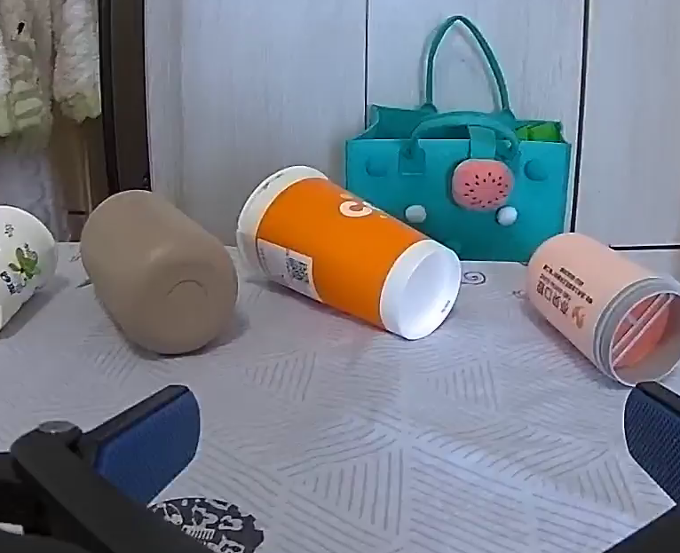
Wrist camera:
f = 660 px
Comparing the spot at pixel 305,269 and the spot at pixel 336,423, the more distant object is the spot at pixel 305,269.
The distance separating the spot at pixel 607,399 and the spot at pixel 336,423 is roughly 14.5 cm.
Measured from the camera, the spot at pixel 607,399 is 32.9 cm away.
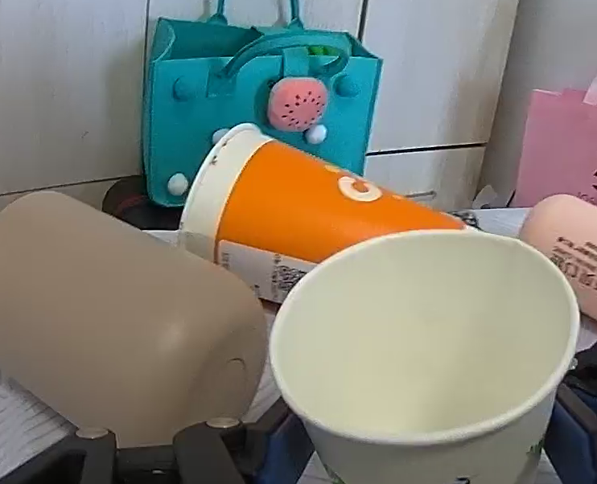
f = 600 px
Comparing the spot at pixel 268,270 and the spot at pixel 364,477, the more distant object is the spot at pixel 268,270.
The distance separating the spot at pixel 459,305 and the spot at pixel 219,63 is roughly 58.9 cm.
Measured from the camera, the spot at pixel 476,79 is 110.7 cm away.
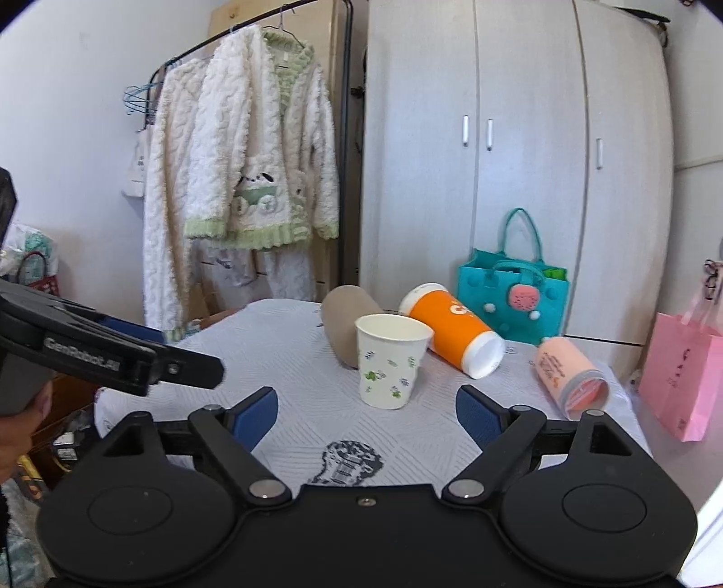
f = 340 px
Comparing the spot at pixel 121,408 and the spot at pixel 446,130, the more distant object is the spot at pixel 446,130.
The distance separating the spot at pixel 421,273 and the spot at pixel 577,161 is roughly 62.6 cm.
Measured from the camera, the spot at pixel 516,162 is 85.4 cm away.
